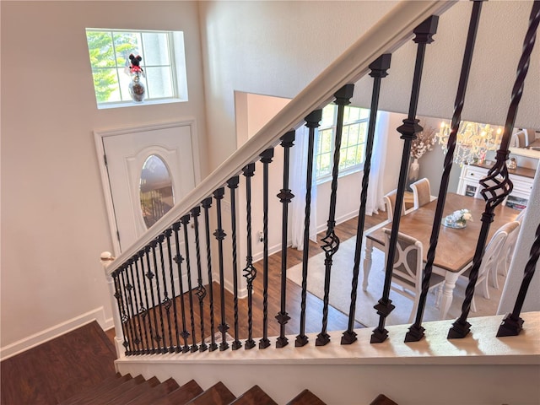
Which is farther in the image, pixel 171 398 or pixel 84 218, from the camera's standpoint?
pixel 84 218

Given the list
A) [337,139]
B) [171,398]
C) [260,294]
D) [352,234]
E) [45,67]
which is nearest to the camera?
[337,139]

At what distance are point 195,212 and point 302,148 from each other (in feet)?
11.9

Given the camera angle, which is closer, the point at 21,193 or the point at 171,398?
the point at 171,398

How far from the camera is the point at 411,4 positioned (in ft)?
2.08

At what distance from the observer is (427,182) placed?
466 centimetres

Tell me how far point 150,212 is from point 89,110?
4.04ft

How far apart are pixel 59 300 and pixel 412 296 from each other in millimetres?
3444

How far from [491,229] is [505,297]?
2.59 m

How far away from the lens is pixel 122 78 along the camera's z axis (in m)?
3.54

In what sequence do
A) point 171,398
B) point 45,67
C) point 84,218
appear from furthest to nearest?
point 84,218 → point 45,67 → point 171,398

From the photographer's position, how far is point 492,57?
5.81 ft

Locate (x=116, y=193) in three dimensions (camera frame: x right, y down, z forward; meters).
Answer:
(-1.52, -0.09, 3.62)

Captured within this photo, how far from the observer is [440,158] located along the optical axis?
6645 mm

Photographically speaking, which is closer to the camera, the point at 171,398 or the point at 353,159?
the point at 171,398

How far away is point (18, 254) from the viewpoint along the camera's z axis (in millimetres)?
3170

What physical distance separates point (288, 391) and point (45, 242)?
9.68 feet

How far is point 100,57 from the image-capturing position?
3381mm

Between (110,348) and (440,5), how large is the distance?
380 cm

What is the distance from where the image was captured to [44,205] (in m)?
3.20

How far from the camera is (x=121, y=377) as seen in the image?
8.79ft

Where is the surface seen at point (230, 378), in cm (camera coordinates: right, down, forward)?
(-16, 72, 151)

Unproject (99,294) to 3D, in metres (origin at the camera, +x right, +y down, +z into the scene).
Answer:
(-1.75, 0.95, 3.77)
